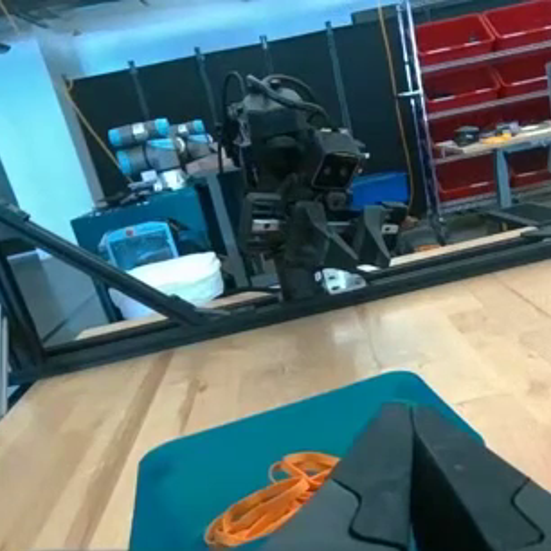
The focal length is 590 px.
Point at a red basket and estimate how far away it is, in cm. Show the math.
Pixel: (454, 38)
Opposite edges: (418, 46), (490, 31)
Size in pixels = sqrt((490 - 418)^2 + (46 - 31)^2) = 74 px
Real size: about 43.5 cm
Depth = focal length * real size / size in pixels = 590 * 43.5 / 74 = 346.8 cm
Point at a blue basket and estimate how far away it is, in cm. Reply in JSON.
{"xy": [206, 469], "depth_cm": 37.9}
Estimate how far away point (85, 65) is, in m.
4.052
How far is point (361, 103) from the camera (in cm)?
360.4
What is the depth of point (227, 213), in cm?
262.1
